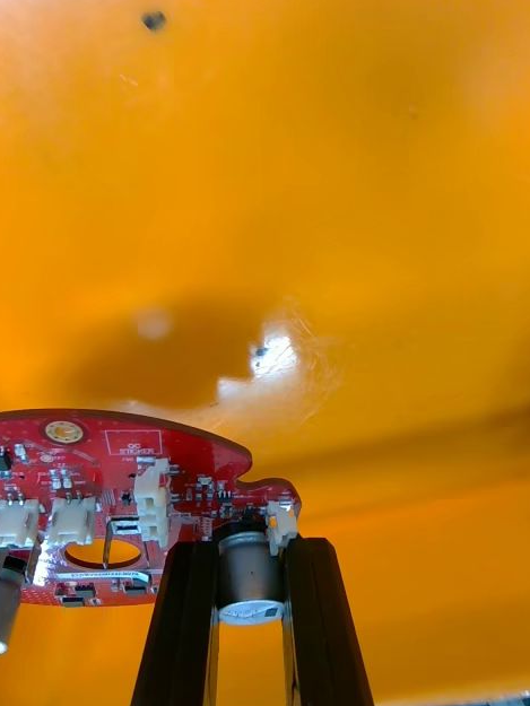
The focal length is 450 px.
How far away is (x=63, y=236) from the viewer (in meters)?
0.109

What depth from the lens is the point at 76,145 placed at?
0.097 meters

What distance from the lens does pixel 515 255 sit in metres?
0.121

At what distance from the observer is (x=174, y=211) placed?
4.23 inches

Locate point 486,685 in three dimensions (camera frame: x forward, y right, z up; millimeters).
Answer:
(142, 70, -105)

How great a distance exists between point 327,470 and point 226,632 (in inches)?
2.87

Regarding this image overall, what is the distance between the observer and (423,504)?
0.605 ft

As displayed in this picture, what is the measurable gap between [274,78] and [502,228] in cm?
7.0

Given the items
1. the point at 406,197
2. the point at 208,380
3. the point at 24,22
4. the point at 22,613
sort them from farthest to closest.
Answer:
the point at 22,613
the point at 208,380
the point at 406,197
the point at 24,22

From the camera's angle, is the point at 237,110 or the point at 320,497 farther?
the point at 320,497

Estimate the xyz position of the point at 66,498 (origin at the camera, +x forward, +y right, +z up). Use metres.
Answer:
(0.102, -0.046, -0.034)

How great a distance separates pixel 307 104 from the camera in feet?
0.313

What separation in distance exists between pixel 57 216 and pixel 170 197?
0.028 metres

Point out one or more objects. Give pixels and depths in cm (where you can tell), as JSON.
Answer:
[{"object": "round red circuit board", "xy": [105, 472]}, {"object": "silver cylinder", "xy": [252, 582], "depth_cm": 9.5}]

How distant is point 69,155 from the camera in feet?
0.321

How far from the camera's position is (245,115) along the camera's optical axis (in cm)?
9.6

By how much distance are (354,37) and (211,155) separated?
0.124ft
